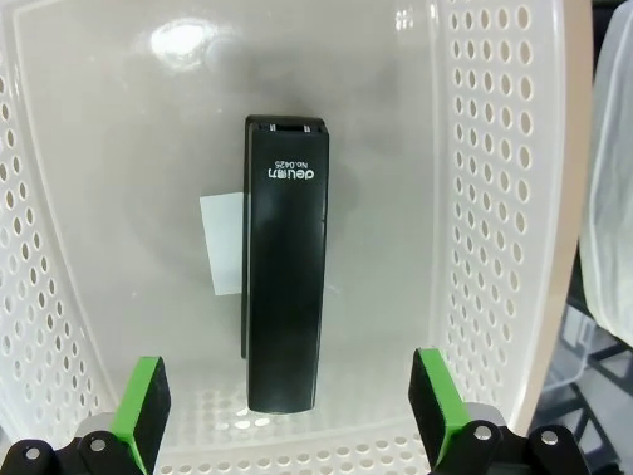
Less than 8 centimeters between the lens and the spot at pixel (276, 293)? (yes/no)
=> No.
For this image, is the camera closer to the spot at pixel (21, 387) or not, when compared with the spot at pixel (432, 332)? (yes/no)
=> Yes.
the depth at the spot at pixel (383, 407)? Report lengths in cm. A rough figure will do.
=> Approximately 25 centimeters.
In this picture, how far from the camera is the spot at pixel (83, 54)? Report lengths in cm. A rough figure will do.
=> Approximately 16 centimeters.
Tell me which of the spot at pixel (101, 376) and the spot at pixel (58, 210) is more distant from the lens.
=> The spot at pixel (101, 376).
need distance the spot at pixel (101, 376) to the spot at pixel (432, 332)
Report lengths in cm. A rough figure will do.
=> Approximately 18 centimeters.
